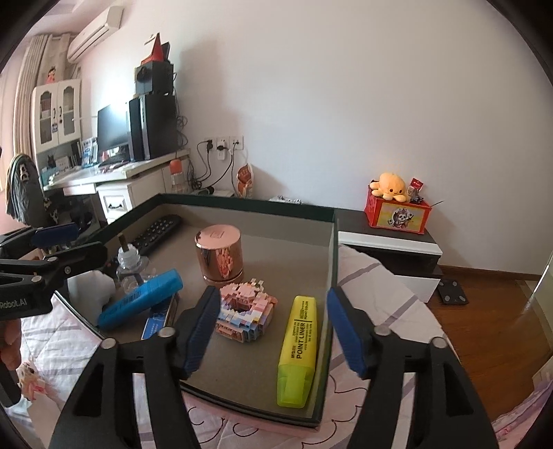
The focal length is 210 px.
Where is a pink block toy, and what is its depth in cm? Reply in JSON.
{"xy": [247, 316], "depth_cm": 15.7}
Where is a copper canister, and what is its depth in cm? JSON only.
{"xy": [218, 252], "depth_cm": 19.0}
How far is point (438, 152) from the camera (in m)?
0.884
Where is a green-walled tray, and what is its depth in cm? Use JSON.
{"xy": [334, 263], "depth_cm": 17.5}
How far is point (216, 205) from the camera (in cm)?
29.7
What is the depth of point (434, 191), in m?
0.997
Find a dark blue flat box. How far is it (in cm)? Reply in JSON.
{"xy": [160, 317], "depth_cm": 15.7}
